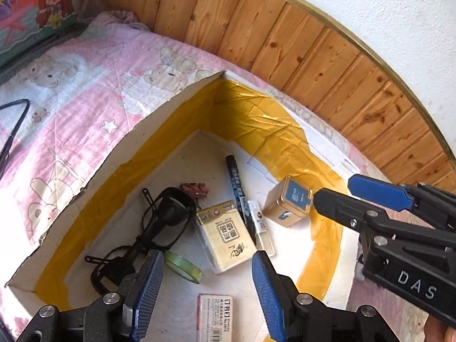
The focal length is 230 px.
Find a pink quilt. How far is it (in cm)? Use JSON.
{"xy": [70, 94], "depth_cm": 30.2}
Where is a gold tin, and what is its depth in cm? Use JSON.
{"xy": [287, 201], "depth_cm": 27.0}
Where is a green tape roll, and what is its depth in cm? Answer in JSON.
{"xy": [181, 265], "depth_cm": 20.6}
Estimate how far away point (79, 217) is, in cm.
15.7
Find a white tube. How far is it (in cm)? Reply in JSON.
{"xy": [261, 225], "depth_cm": 29.0}
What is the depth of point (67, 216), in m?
0.131
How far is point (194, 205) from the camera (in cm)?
25.5
